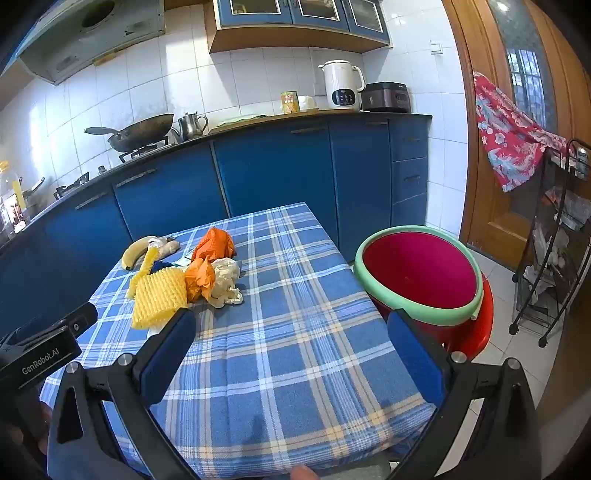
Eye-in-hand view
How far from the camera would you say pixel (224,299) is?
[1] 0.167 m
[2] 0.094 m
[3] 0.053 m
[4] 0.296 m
4
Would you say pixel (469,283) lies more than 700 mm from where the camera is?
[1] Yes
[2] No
2
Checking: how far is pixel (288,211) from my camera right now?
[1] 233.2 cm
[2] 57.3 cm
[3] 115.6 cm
2
